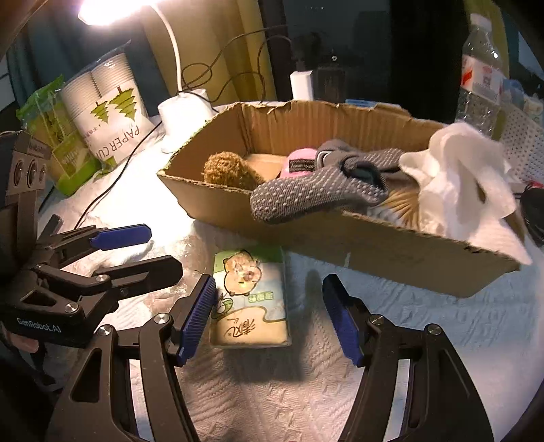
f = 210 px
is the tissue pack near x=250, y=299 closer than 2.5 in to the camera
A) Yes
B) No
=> B
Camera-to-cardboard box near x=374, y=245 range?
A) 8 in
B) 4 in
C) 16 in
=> B
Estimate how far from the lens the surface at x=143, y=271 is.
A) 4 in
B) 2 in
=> A
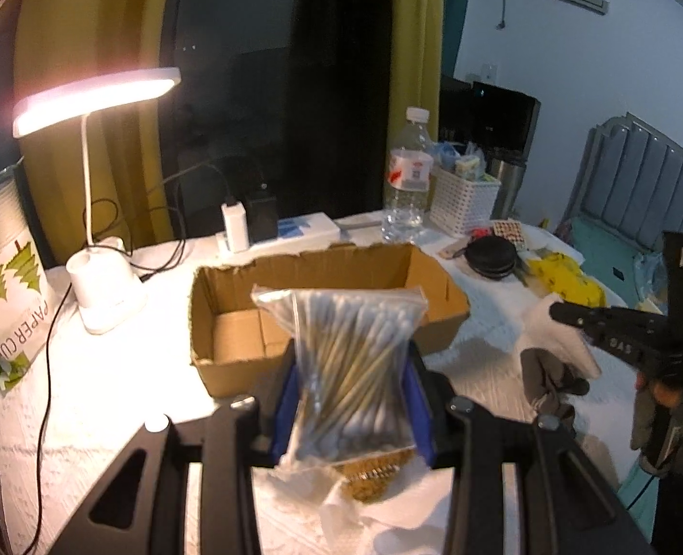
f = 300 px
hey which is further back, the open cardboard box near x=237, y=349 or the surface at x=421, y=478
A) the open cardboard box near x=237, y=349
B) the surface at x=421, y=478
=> A
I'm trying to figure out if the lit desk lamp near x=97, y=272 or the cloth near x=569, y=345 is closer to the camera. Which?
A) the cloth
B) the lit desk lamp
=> A
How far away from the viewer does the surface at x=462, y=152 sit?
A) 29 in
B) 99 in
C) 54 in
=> C
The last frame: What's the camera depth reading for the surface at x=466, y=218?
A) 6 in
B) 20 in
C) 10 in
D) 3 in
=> B
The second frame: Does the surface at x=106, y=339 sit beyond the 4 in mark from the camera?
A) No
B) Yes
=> B
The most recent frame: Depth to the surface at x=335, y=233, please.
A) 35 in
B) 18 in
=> B
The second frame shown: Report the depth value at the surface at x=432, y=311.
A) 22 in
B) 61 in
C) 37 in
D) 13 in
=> D
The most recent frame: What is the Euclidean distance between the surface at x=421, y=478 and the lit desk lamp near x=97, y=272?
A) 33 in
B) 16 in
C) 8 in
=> B
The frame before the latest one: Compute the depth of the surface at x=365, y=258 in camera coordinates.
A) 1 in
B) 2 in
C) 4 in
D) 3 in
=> C
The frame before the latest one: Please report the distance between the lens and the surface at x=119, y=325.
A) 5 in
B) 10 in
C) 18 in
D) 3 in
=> A
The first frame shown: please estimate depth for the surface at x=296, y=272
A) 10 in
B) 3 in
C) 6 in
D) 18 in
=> C
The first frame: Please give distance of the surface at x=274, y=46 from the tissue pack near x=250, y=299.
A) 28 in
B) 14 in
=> A
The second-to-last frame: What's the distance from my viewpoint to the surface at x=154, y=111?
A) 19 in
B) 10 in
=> A
